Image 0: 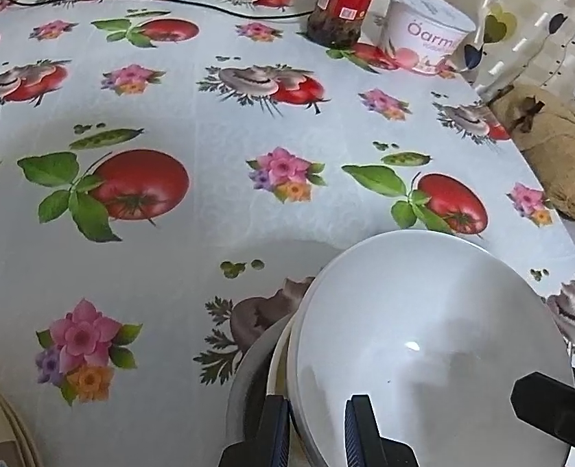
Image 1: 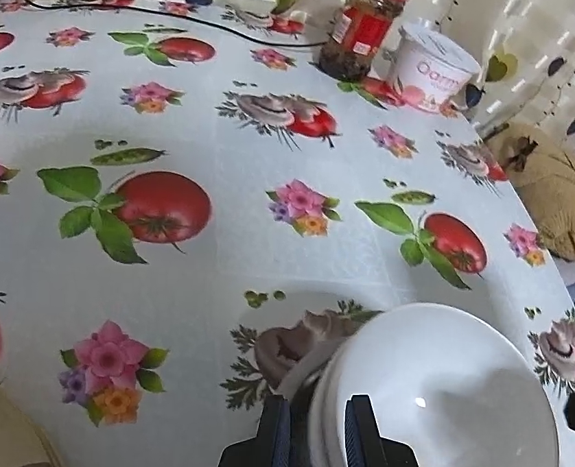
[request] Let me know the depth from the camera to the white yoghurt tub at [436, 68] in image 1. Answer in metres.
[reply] Approximately 0.462 m.
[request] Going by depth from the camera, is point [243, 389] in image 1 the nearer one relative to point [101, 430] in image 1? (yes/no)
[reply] No.
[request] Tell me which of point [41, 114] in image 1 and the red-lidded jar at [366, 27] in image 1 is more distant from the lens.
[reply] the red-lidded jar at [366, 27] in image 1
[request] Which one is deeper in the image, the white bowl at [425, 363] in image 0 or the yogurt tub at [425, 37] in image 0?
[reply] the yogurt tub
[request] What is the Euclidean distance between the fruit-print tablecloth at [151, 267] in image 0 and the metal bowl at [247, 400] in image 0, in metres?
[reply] Roughly 0.107 m in a straight line.
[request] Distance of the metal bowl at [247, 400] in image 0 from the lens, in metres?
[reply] Depth: 0.162 m.
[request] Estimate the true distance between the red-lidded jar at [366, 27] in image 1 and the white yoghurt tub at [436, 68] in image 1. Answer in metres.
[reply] Around 0.099 m.
